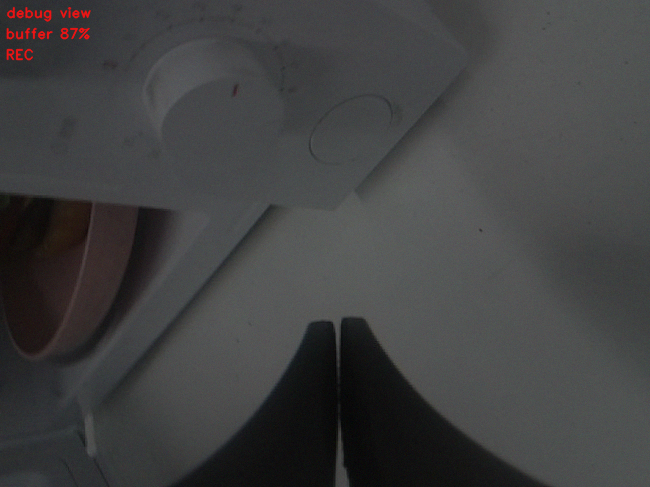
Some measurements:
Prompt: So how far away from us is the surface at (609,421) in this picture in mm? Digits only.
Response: 159

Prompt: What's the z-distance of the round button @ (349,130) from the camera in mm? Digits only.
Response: 181

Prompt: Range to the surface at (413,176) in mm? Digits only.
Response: 221

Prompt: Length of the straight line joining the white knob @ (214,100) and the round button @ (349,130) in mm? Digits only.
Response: 63

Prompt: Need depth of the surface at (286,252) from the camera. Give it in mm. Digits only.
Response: 270

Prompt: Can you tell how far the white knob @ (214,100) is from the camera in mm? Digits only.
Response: 130

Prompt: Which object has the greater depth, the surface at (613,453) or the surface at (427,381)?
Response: surface at (427,381)

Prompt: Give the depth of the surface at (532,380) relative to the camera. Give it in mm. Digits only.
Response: 176

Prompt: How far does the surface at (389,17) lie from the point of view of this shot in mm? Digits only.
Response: 149

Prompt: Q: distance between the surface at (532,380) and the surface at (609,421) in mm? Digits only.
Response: 25

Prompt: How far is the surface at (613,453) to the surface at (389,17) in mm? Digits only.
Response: 148

